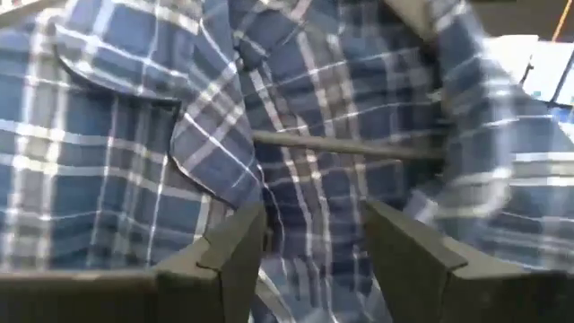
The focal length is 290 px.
- Report the depth value at the spot at [543, 304]. Give it in millimetres.
- Relative to the camera, the spot at [543, 304] sits at a depth of 40 millimeters.
- Report the depth value at the spot at [106, 302]. Give it in millimetres.
- Relative to the camera, the spot at [106, 302] sits at a depth of 35 millimeters.
- Report the depth value at the spot at [240, 237]. Give it in millimetres.
- Relative to the camera, the spot at [240, 237] sits at a depth of 72 millimeters.
- Report the depth value at the spot at [377, 240]. Give it in millimetres.
- Relative to the camera, the spot at [377, 240] sits at a depth of 92 millimeters.
- Report the depth value at the spot at [414, 251]. Give it in millimetres.
- Relative to the camera, the spot at [414, 251] sits at a depth of 71 millimeters.
